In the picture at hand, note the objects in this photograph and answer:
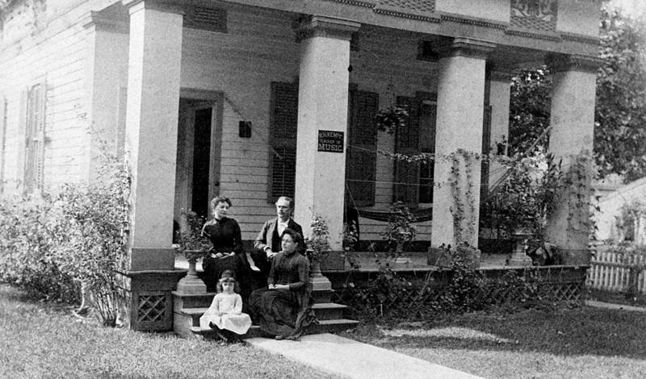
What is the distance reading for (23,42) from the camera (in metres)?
14.9

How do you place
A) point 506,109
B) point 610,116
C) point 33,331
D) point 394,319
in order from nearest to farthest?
point 33,331 → point 394,319 → point 506,109 → point 610,116

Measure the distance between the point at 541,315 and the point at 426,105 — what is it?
461 centimetres

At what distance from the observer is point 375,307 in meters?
10.9

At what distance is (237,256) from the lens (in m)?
9.54

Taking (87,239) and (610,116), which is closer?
(87,239)

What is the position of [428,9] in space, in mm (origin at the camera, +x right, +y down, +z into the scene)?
(1540, -2638, 11328)

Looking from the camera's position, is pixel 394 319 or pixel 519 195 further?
pixel 519 195

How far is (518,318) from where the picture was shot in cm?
1138

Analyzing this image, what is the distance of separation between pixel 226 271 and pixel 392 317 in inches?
116

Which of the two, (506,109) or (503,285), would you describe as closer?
(503,285)

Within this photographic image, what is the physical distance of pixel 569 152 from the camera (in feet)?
42.1

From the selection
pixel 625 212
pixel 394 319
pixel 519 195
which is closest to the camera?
pixel 394 319

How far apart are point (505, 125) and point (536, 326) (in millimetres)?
5465

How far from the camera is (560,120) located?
42.2 feet

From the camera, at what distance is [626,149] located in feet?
74.7

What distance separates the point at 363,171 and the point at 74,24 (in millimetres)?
5302

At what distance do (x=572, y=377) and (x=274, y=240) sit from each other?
3.91m

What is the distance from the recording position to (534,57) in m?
13.2

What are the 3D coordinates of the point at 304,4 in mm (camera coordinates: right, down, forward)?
(-249, -2428, 10156)

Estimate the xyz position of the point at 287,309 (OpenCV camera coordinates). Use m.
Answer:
(-0.42, 1.43, 9.24)

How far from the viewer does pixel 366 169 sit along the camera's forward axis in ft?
44.5

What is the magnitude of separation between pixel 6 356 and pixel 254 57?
21.2ft
